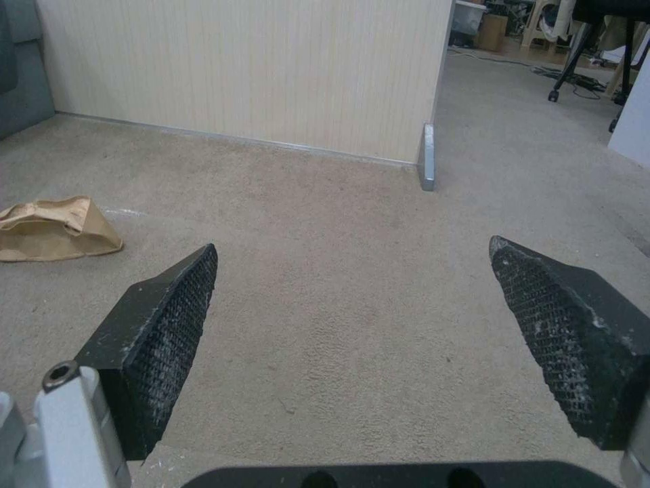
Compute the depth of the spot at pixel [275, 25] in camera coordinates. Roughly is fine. The camera is 964 millimetres from the spot at pixel [275, 25].
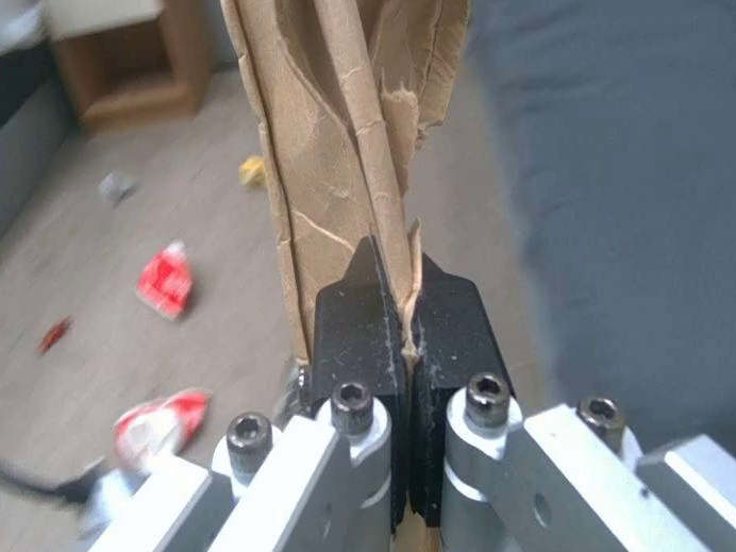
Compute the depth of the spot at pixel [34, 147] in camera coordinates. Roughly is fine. The camera is 1276 millimetres from the spot at pixel [34, 147].
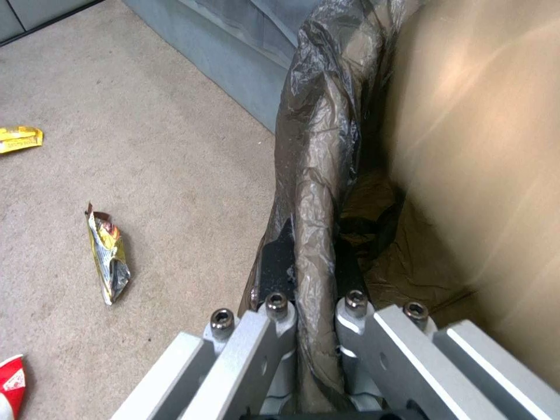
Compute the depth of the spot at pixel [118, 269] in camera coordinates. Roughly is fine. The camera is 543 millimetres from the spot at pixel [118, 269].
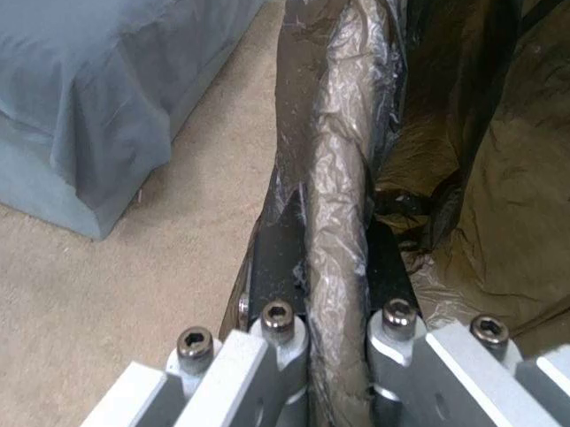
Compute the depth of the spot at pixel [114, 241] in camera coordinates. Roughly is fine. The camera is 757 millimetres from the spot at pixel [114, 241].
